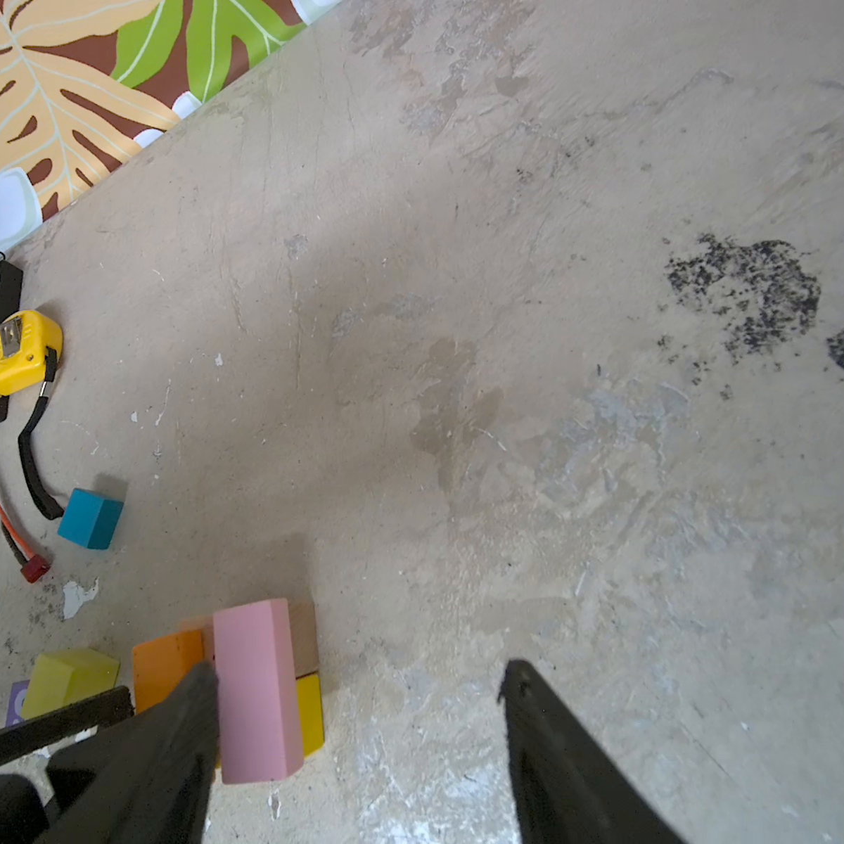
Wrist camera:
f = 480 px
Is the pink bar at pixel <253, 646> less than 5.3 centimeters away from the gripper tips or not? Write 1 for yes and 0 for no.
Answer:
0
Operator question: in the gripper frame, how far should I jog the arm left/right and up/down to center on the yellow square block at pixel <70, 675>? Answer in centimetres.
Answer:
Move the gripper 14.5 centimeters left and 13.1 centimeters down.
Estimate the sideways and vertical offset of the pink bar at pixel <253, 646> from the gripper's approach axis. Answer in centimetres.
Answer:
To center the pink bar at pixel <253, 646> on the tool axis, the gripper moves 4.0 centimeters left and 7.7 centimeters down.
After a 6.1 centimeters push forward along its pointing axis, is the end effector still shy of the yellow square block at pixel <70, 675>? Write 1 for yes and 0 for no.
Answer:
1
